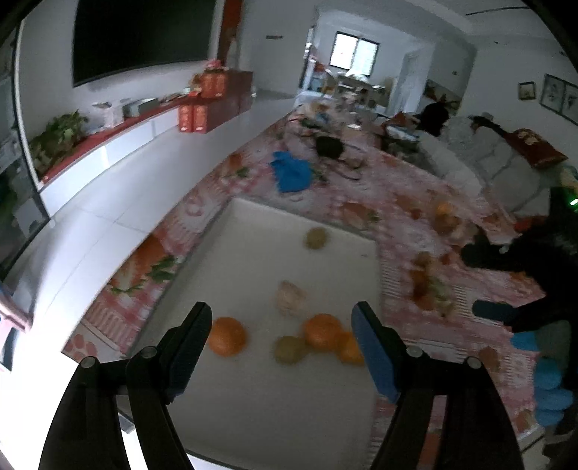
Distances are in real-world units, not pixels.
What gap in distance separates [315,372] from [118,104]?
190.2 centimetres

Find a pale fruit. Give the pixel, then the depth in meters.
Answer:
(290,296), 0.219 meters

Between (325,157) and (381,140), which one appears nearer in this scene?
(325,157)

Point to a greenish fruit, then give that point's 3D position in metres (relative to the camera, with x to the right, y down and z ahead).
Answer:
[290, 349], at (0.002, 0.098, 0.181)

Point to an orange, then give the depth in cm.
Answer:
(226, 336), 16.8 cm

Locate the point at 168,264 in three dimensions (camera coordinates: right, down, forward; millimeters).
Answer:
(-138, 33, 238)

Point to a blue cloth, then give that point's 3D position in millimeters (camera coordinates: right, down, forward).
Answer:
(292, 172), at (8, -120, 432)

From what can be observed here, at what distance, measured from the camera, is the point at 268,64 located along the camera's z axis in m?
3.548

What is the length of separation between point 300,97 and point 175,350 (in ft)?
16.201

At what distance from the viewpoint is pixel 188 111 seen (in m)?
1.764

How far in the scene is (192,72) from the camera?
198.5cm

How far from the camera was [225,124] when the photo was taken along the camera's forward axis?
2184mm

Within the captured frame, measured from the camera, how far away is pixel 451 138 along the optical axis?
6.619 feet

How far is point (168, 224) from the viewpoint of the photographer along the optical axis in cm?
25.4

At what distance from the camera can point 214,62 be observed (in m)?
2.190

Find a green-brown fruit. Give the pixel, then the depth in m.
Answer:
(317,238), 0.297 m

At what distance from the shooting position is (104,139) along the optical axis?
1.033 meters

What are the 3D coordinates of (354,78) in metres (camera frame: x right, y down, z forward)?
(1.623, -3.822, 4.496)

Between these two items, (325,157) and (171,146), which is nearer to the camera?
(325,157)

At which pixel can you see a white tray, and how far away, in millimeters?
[256,223], 320 millimeters

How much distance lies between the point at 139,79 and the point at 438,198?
2.207 m

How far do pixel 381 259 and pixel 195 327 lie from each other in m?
0.295
